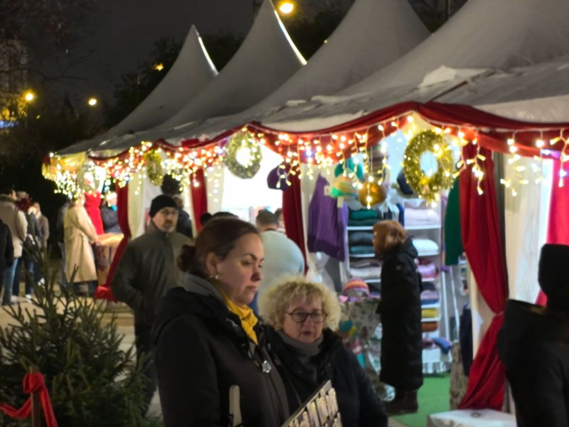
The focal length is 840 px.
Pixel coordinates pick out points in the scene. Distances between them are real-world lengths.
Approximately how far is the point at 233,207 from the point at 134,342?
6.23 meters

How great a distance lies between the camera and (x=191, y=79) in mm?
15307

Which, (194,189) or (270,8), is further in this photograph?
(270,8)

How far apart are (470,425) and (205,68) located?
1093 centimetres

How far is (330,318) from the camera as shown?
3589 mm

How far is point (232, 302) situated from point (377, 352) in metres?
5.72

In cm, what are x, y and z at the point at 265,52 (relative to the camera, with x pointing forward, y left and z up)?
(1284, 29, 247)

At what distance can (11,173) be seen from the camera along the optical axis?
1179 inches

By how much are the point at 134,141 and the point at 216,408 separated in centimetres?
991

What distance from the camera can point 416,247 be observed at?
8.62 meters

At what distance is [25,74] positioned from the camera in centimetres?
2380

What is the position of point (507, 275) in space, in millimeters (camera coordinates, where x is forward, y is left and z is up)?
(5971, -1589, -438)

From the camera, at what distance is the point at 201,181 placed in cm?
1103

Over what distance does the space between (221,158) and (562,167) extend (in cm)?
556

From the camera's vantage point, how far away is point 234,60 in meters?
12.9

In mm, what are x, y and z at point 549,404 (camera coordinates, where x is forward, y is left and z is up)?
(3150, -993, -717)

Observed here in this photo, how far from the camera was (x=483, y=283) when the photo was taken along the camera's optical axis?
6074 millimetres

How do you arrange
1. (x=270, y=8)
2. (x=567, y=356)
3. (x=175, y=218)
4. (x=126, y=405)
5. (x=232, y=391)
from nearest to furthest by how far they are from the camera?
1. (x=232, y=391)
2. (x=567, y=356)
3. (x=126, y=405)
4. (x=175, y=218)
5. (x=270, y=8)

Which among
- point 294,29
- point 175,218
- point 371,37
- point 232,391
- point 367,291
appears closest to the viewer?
point 232,391

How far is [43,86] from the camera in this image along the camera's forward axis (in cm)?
2740

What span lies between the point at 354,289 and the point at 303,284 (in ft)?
15.8

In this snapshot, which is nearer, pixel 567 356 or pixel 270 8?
pixel 567 356

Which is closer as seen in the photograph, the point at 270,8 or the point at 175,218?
the point at 175,218
